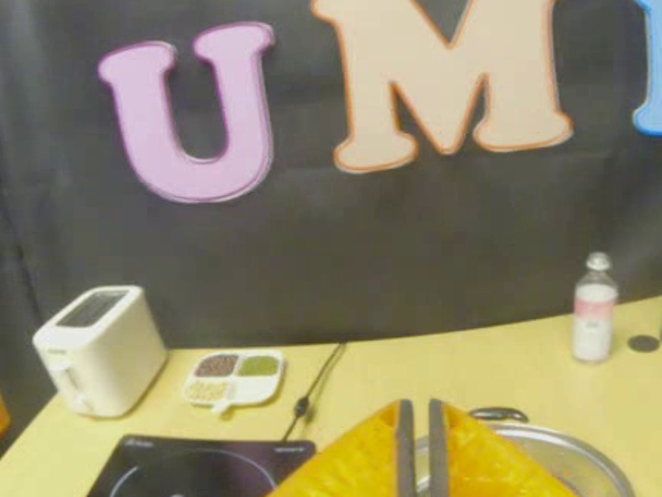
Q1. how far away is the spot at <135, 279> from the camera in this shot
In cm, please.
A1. 83.4

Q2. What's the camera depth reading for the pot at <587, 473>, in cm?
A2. 41.2

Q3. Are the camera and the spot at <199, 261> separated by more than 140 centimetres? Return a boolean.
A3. false

